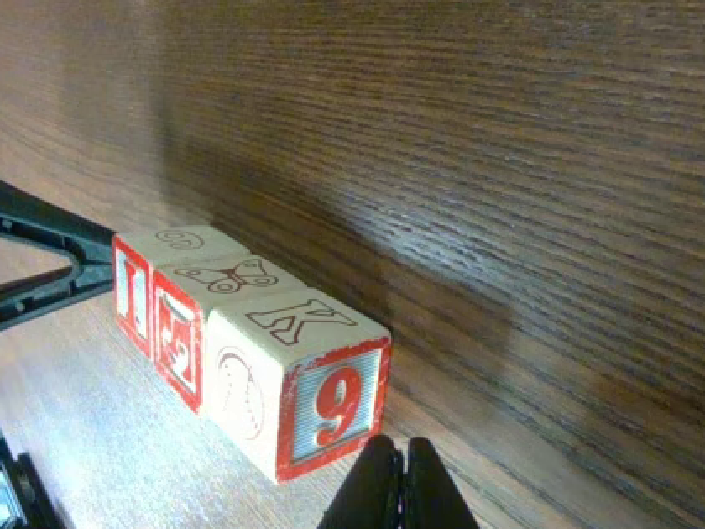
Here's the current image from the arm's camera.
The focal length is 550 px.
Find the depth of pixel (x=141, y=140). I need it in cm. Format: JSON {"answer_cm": 22.3}
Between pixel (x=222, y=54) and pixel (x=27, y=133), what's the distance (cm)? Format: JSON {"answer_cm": 26.8}
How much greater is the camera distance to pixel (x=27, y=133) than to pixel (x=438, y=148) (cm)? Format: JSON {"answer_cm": 26.3}
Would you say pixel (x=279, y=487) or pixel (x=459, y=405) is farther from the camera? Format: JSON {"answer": "pixel (x=279, y=487)"}
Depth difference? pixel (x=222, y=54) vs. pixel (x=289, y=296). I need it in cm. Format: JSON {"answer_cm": 2.9}
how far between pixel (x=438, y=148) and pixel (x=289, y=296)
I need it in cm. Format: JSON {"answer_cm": 5.4}
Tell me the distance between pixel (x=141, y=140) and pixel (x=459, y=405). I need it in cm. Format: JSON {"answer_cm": 17.3}
